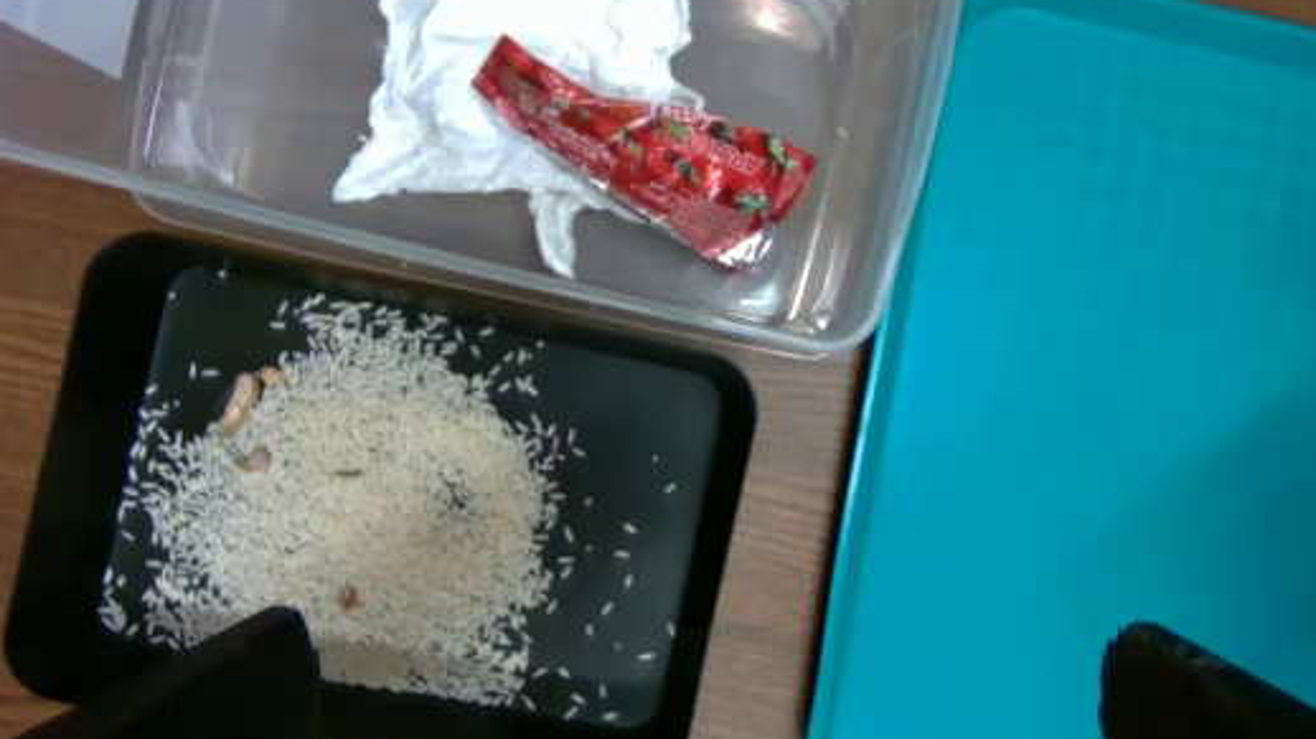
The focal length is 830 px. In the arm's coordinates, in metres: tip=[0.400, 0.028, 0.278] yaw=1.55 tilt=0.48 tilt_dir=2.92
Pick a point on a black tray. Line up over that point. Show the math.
Black tray: pixel (656, 402)
Where the gripper would land: (646, 445)
Error right in the picture ≈ 0.005 m
Error up in the picture ≈ 0.019 m
Picture right, in the arm's axes = (cos(yaw), sin(yaw)) = (cos(1.55), sin(1.55)) = (0.021, 1.000)
Picture up, in the arm's axes = (-sin(yaw), cos(yaw)) = (-1.000, 0.021)
Move = error right * picture right + error up * picture up = 0.005 * (0.021, 1.000) + 0.019 * (-1.000, 0.021) = (-0.019, 0.005) m
New position = tip + move = (0.400, 0.028) + (-0.019, 0.005) = (0.381, 0.033) m
Length of the move = sqrt((-0.019)^2 + 0.005^2) = 0.01965 m
Lined up to begin with (within 0.02 m)? 0.01965 < 0.02, so yes
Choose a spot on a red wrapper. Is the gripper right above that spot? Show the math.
Red wrapper: pixel (707, 173)
Where the gripper would land: (646, 445)
Error right in the picture ≈ 0.023 m
Error up in the picture ≈ 0.114 m
Picture right, in the arm's axes = (cos(yaw), sin(yaw)) = (cos(1.55), sin(1.55)) = (0.021, 1.000)
Picture up, in the arm's axes = (-sin(yaw), cos(yaw)) = (-1.000, 0.021)
Move = error right * picture right + error up * picture up = 0.023 * (0.021, 1.000) + 0.114 * (-1.000, 0.021) = (-0.114, 0.025) m
New position = tip + move = (0.400, 0.028) + (-0.114, 0.025) = (0.286, 0.053) m
Length of the move = sqrt((-0.114)^2 + 0.025^2) = 0.117 m
Lined up (within 0.02 m)? 0.117 >= 0.02, so no
